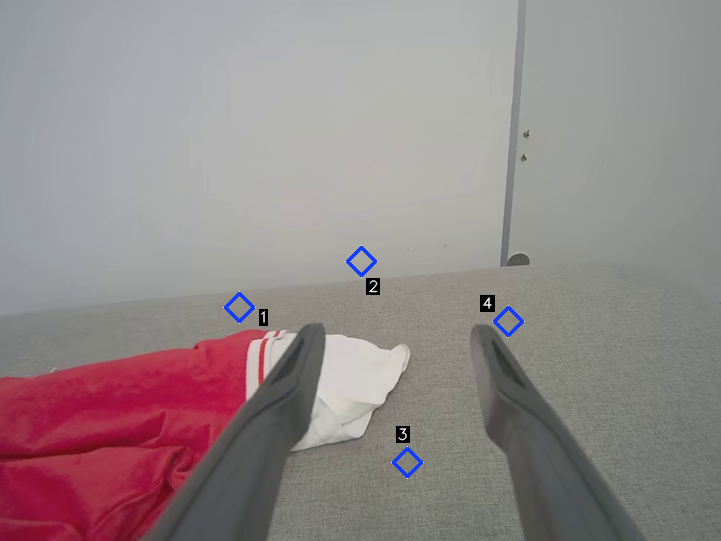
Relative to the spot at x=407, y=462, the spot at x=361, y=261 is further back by 41 cm.
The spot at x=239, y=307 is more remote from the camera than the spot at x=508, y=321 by 9 cm.
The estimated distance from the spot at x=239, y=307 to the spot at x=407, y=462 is 27 cm.
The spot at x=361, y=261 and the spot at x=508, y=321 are 33 cm apart.
